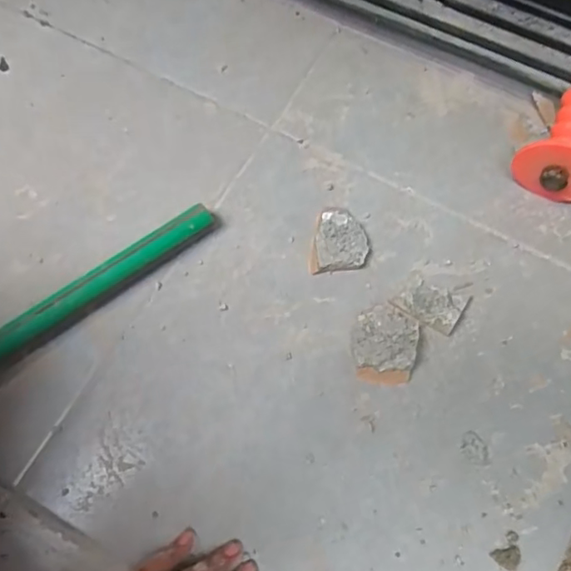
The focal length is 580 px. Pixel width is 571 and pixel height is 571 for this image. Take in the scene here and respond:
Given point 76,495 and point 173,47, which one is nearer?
point 76,495

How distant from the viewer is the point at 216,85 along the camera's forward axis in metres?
0.626

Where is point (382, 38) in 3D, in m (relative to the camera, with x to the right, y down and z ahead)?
(0.108, -0.273, 0.645)

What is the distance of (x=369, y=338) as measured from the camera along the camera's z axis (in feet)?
1.604

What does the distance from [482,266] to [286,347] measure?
19.6 centimetres

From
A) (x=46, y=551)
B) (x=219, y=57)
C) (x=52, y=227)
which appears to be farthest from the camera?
(x=219, y=57)

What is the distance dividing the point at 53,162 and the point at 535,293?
1.592ft

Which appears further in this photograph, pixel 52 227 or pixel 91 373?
pixel 52 227

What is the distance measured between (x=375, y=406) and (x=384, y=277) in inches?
4.70

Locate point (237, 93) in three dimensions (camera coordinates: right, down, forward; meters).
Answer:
(-0.050, -0.203, 0.625)

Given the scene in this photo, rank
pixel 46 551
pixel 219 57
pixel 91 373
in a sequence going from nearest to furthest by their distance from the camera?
pixel 46 551 < pixel 91 373 < pixel 219 57

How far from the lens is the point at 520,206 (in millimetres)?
556

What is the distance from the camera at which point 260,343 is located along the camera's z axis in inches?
20.10

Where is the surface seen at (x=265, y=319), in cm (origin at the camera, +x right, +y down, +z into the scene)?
(-1.8, 3.0, 51.8)

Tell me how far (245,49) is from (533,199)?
34.4cm

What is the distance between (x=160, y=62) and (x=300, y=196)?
0.220 meters

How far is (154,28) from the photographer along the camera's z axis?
0.657 m

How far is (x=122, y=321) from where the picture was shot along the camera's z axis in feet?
1.733

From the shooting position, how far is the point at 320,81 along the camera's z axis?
62.7 cm

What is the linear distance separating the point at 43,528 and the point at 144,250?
0.240 m

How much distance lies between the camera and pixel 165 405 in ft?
1.642

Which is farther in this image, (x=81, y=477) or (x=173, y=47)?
(x=173, y=47)

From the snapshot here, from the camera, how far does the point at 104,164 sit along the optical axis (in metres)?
0.598
